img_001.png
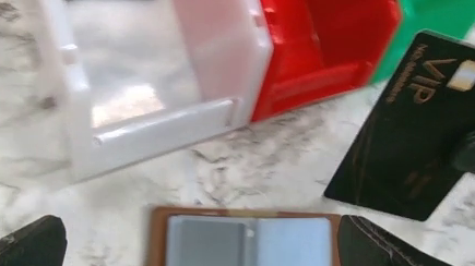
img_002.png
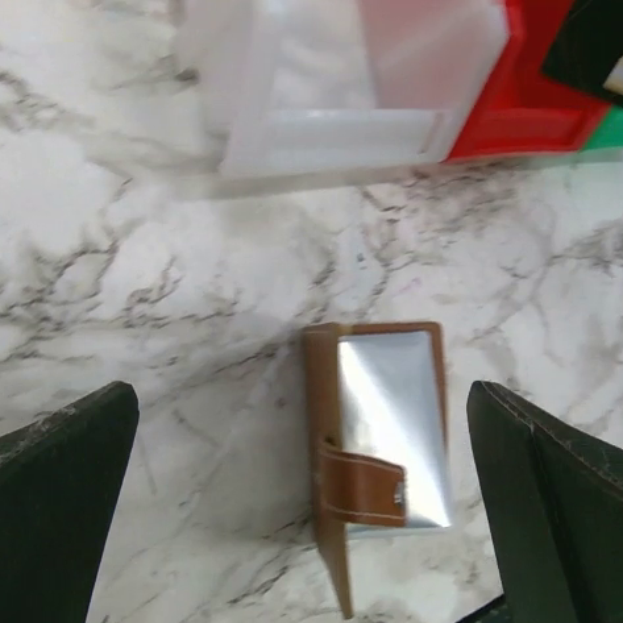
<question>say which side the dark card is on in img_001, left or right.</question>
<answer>right</answer>
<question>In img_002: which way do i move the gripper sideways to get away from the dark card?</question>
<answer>left</answer>
